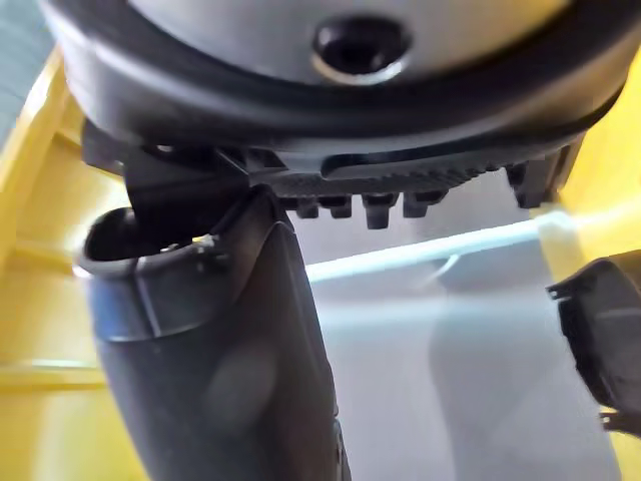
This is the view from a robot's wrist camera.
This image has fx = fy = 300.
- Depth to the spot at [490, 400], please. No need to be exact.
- Around 16 centimetres.
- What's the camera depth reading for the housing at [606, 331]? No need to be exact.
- Estimated at 6 centimetres.
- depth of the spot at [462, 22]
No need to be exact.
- I'd estimate 5 centimetres.
